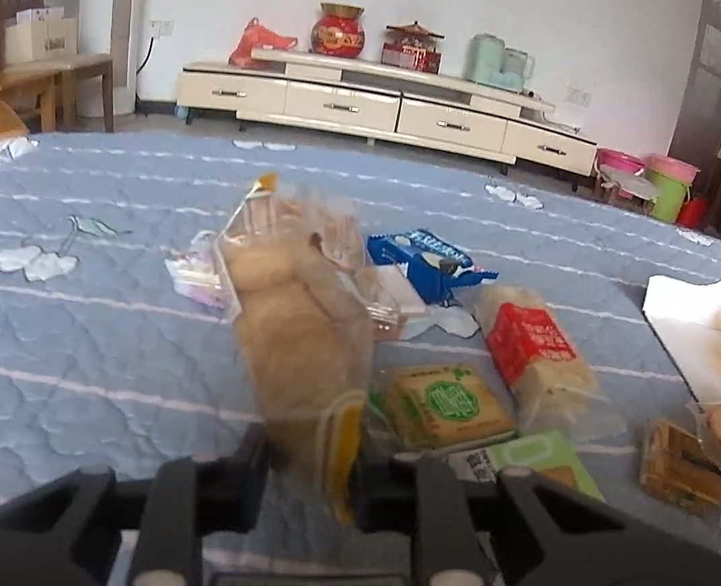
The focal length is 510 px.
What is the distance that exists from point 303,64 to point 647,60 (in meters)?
1.817

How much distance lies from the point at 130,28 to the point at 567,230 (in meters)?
2.406

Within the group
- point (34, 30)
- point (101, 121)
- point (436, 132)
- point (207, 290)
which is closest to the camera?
point (207, 290)

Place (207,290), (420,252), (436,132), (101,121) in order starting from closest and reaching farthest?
(207,290), (420,252), (101,121), (436,132)

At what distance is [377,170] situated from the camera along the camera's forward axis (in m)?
0.455

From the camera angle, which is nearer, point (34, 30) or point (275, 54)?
point (34, 30)

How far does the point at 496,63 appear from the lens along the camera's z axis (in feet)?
7.302

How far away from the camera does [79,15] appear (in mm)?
1850

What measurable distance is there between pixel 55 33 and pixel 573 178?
2.502 meters

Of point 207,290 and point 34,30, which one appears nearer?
point 207,290

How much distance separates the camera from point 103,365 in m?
0.184

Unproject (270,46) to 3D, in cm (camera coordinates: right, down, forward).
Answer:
(-40.4, -118.7, 221.3)

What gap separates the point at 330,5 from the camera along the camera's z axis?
211.5 centimetres

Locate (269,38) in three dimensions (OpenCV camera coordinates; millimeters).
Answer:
(-407, -1231, 2208)

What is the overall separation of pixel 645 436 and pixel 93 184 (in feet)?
1.264

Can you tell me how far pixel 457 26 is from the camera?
7.235 ft

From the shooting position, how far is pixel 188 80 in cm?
216.3

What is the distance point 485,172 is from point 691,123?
1395 mm

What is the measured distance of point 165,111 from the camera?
7.817 ft

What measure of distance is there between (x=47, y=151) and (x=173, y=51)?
7.343ft

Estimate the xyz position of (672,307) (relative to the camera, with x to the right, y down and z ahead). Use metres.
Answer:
(0.227, 0.006, 0.318)

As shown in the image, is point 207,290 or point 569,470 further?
point 207,290

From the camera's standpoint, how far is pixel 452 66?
2.310 metres
